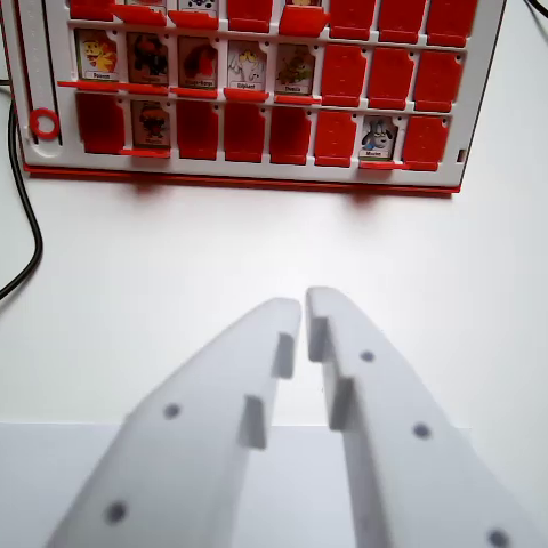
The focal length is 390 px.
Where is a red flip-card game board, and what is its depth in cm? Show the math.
Pixel: (234, 171)
Edges: (14, 97), (483, 97)
Span in the image = 483 − 14 = 469 px
Actual span ≈ 30.4 cm
Distance from the camera = focal length × actual span / span in the image = 390 × 30.4 / 469 = 25.3 cm
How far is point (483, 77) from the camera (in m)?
0.26
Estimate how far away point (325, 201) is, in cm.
28.6
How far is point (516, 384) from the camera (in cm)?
23.8
